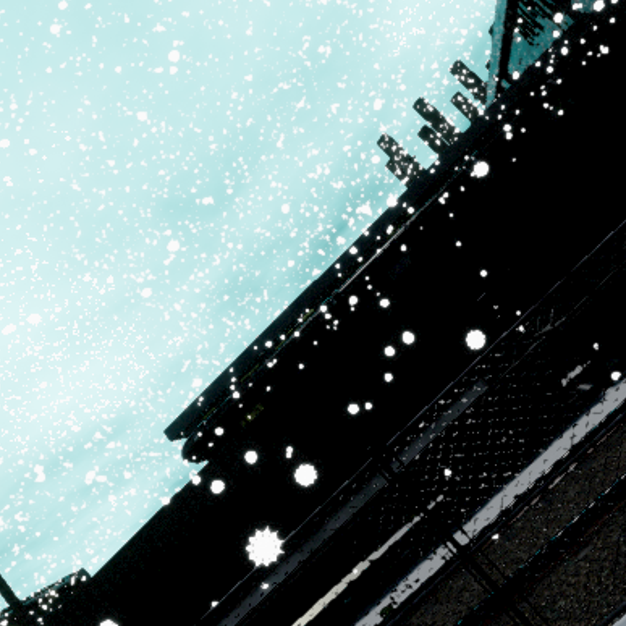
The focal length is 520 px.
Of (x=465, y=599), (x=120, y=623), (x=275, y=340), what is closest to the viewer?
(x=465, y=599)

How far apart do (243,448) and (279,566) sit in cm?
231

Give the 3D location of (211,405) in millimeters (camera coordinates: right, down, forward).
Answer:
(-5399, 5171, 29236)

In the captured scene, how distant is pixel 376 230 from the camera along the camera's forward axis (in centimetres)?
2720

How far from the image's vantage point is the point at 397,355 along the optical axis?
9487 mm

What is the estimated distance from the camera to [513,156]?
18529 millimetres

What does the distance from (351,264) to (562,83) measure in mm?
13657

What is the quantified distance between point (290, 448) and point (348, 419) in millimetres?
1192

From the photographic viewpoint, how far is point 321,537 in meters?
9.40

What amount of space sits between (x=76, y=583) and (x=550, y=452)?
63016mm

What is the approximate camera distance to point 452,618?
5.77 metres

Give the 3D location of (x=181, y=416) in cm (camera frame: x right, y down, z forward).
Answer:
(-694, 576, 2919)

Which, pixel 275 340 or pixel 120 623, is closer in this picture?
pixel 120 623

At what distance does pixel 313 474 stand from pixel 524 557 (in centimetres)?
392

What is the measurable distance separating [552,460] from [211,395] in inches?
908

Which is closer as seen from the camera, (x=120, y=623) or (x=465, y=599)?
(x=465, y=599)

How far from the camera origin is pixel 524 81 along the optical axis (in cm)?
2580

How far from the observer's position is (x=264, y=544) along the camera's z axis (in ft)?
8.64

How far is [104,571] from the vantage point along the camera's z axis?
35.4 feet

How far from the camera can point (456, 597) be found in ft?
20.3

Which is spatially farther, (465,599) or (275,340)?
(275,340)

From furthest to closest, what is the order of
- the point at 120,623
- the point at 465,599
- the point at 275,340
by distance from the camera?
the point at 275,340 → the point at 120,623 → the point at 465,599

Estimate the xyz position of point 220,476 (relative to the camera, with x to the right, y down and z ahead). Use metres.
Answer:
(-1.73, 3.22, 10.26)
